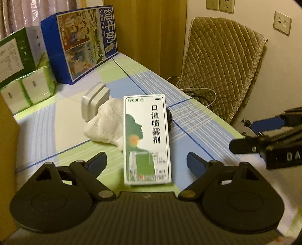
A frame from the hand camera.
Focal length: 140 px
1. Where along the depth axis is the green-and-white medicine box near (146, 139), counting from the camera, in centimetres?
That's 16.7 centimetres.
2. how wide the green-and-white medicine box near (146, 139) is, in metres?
It measures about 0.055 metres.
